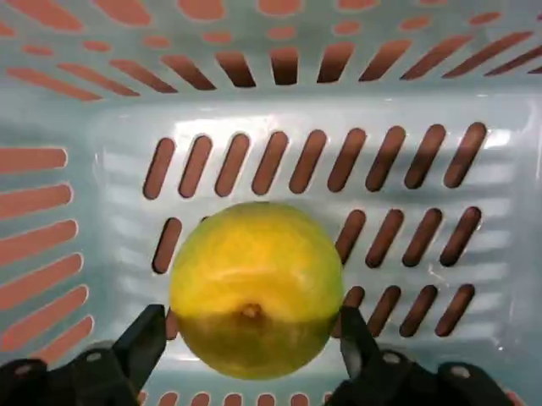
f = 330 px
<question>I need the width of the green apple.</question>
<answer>Roughly 7.4 centimeters</answer>
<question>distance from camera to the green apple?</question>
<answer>Roughly 12.5 centimeters</answer>
